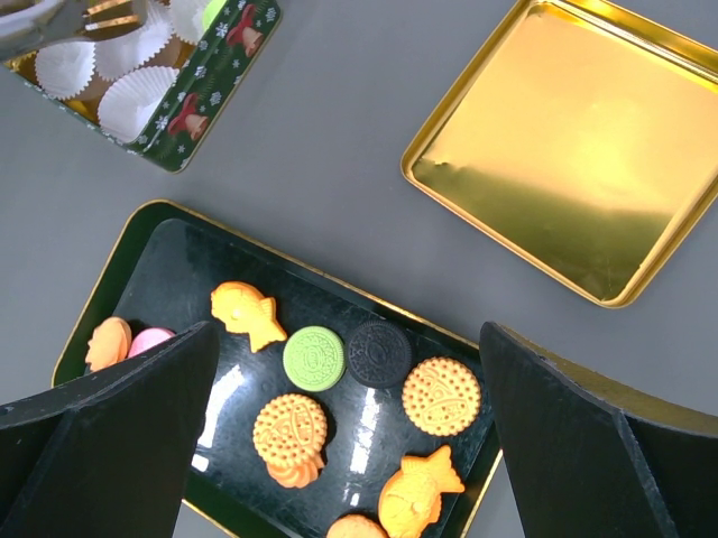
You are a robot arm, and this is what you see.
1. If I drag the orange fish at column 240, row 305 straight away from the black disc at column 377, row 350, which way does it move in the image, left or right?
Left
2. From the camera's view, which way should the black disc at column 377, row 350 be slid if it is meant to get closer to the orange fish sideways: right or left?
Left
